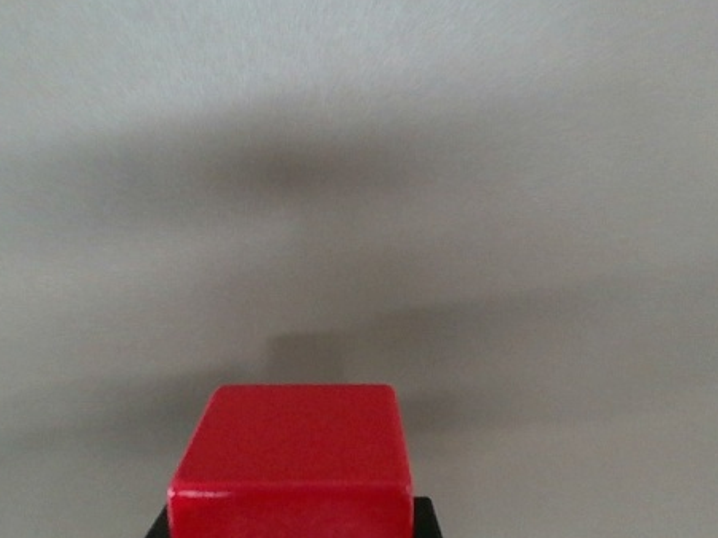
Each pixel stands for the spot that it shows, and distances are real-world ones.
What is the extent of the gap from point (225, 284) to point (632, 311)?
0.137 metres

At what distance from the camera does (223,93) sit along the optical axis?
178 millimetres

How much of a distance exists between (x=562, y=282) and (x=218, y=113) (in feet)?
0.400

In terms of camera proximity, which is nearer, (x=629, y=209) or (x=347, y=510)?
(x=347, y=510)

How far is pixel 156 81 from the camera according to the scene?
6.92 inches

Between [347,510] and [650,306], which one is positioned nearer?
[347,510]

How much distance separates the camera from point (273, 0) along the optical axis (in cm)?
17.2

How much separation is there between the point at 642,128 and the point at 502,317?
7.3 cm

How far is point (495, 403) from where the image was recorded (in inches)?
8.60

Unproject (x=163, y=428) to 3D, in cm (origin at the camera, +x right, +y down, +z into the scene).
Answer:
(-6.8, 5.6, 21.0)

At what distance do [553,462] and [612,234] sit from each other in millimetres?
87

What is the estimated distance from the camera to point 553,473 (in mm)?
230

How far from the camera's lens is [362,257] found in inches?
7.78

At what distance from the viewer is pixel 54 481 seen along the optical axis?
0.696 ft

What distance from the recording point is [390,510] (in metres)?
0.124

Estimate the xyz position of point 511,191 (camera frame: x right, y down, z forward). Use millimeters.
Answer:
(48, -24, 196)

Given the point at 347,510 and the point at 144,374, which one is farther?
the point at 144,374

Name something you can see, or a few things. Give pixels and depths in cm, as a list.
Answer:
- red block [288, 503]: 12.4 cm
